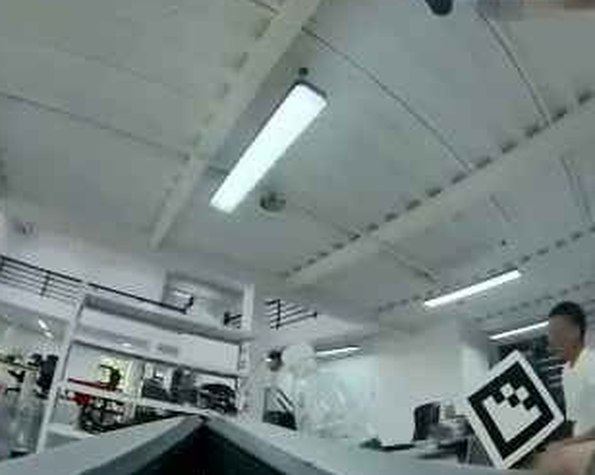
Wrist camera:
As the crow flies, point 128,124 to the ceiling lights @ 265,147 is 1.07 m.
The distance between the lens and point 228,224 is 3.00 m.
The camera depth at the ceiling lights @ 265,147 is 1.72 m.
The real-world distance between point 159,45 and point 389,298 is approximately 4.27 m.
